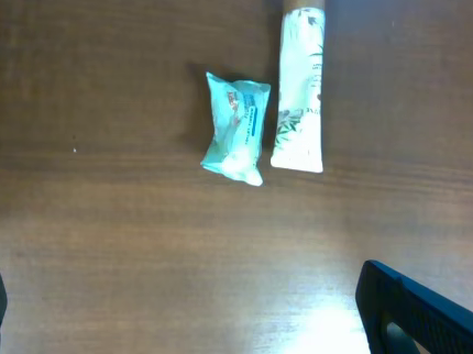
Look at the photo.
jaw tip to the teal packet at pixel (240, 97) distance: 327 mm
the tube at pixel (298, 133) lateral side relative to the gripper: right
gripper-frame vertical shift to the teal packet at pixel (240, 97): down 44 mm
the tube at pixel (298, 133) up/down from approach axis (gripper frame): down 80 mm
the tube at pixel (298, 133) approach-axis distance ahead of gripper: 300 mm
